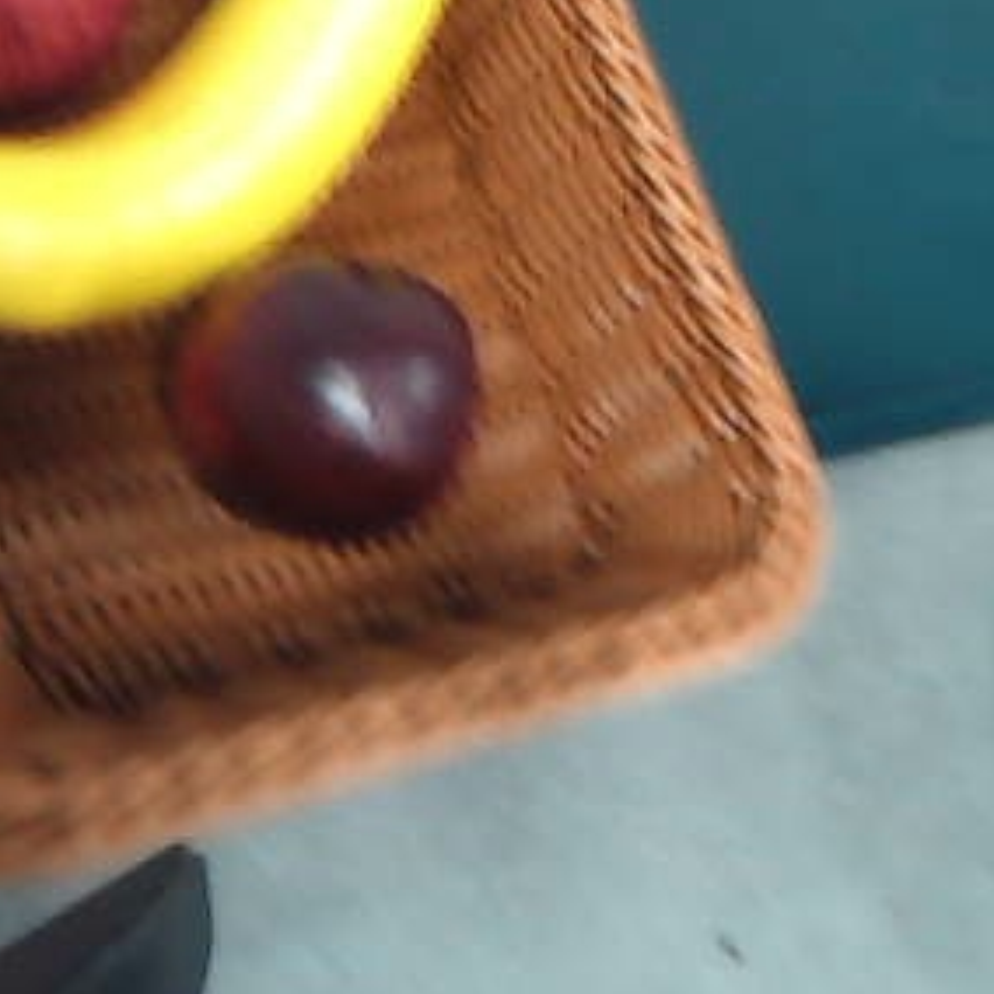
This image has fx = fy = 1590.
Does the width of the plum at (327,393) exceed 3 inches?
no
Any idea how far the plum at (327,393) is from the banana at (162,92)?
around 3 inches
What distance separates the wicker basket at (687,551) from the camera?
around 14 inches
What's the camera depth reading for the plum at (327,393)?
around 12 inches
